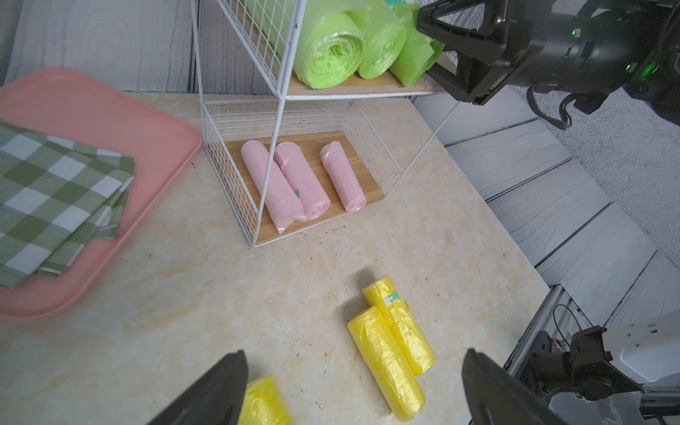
- the labelled yellow roll at (263, 411) horizontal side vs hand: Left
- the labelled yellow roll at (263, 411) forward offset from the fingertips along the gripper's pointing direction: 7 cm
